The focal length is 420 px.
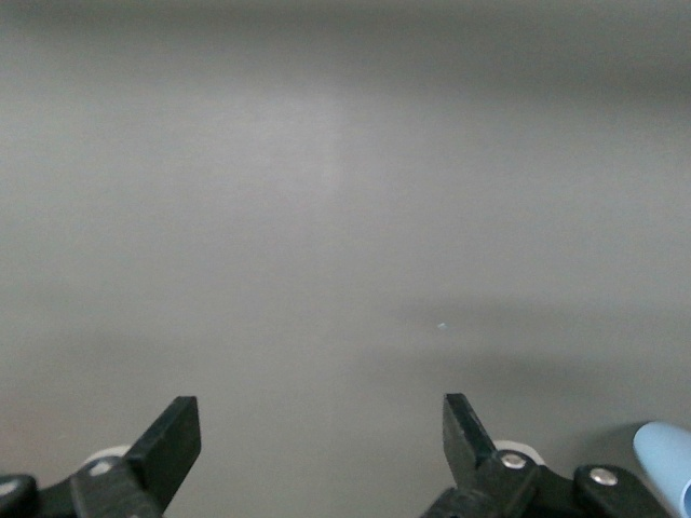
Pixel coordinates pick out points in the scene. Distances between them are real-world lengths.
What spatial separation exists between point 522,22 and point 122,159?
0.497 m

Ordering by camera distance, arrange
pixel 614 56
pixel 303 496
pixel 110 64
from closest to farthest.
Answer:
pixel 614 56 < pixel 110 64 < pixel 303 496

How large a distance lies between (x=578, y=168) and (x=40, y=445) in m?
0.792

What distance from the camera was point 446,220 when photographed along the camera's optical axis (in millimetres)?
493

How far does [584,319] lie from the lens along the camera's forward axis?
1.614 ft

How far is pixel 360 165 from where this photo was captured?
0.494 m

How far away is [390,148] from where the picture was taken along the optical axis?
48.8 centimetres

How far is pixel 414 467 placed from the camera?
1.756 feet

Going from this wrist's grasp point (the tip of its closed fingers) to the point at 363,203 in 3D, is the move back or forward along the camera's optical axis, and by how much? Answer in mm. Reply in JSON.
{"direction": "forward", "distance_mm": 335}

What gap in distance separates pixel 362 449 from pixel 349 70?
467 millimetres

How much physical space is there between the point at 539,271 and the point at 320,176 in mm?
282

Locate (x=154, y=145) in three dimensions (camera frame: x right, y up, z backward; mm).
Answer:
(-240, 147, -514)

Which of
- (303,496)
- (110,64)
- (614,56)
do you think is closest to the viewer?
(614,56)

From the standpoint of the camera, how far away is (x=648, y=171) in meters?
0.464

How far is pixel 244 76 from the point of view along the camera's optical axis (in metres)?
0.493

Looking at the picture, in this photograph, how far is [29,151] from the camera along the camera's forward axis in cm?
53.1

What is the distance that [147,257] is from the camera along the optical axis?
0.534 m

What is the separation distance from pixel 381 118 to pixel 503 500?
0.453 metres

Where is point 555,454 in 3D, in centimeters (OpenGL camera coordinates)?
(25.7, -23.8, -51.5)

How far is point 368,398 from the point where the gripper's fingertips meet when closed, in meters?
0.382

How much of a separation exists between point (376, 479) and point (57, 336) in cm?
46.7

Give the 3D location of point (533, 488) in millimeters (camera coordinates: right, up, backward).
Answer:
(43, -52, -96)

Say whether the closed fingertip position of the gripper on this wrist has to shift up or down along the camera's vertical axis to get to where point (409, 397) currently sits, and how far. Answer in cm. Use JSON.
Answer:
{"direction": "down", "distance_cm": 10.6}

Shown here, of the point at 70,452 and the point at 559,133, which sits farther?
the point at 70,452

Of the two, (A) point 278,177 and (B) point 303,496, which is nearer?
(A) point 278,177

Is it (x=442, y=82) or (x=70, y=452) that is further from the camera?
(x=70, y=452)

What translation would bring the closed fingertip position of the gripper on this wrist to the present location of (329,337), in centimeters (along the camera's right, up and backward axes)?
(-1.3, -3.0, -36.0)
